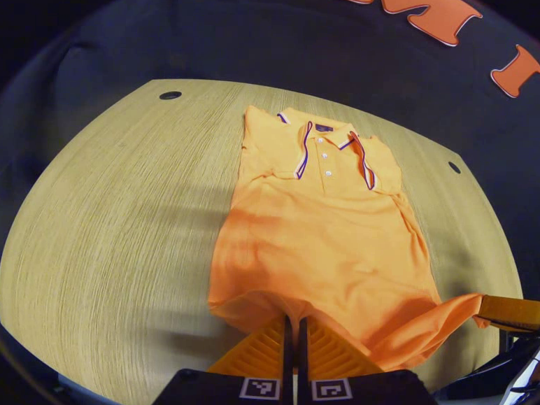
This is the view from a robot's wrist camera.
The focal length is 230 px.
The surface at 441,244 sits 29.5 cm from the camera.
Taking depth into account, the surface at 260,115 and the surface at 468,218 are 53.3 cm apart.
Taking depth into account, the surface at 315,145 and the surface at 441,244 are 30.6 cm apart.
